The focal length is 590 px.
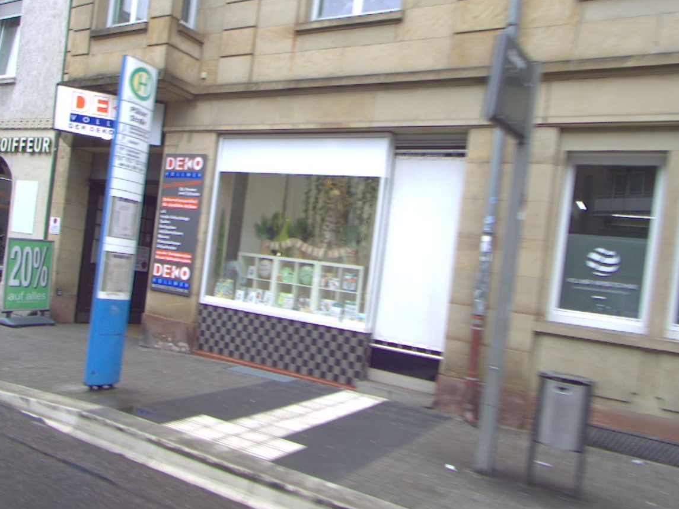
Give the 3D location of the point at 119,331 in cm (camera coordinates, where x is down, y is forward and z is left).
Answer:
(81, 625, 241)

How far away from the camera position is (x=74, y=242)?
36.3 ft

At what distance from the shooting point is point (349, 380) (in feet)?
25.5

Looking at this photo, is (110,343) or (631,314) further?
(631,314)

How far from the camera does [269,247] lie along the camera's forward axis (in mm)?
9692

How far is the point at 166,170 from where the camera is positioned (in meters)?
9.54

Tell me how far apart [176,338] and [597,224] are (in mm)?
7773

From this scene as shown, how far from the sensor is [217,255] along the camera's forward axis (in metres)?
9.32

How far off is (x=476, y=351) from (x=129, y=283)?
13.1ft

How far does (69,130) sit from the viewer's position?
9262mm

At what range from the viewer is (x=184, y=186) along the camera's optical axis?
30.6 ft

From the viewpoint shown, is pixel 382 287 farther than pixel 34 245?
No

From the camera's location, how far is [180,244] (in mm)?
9274

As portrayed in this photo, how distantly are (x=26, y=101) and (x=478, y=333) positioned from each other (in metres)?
10.0

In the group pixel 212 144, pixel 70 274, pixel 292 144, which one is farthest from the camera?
pixel 70 274

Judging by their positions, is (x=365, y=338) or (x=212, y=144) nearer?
(x=365, y=338)

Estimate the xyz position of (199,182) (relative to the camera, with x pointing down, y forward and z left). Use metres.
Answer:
(-1.08, 9.19, 2.21)

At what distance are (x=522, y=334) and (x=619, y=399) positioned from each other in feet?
3.80

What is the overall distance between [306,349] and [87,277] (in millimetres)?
5630

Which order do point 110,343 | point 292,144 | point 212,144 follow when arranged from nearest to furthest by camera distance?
point 110,343 → point 292,144 → point 212,144

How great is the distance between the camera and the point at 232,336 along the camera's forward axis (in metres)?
8.78

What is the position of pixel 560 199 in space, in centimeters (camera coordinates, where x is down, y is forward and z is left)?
(-58, 676, -248)

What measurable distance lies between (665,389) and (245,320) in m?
5.41
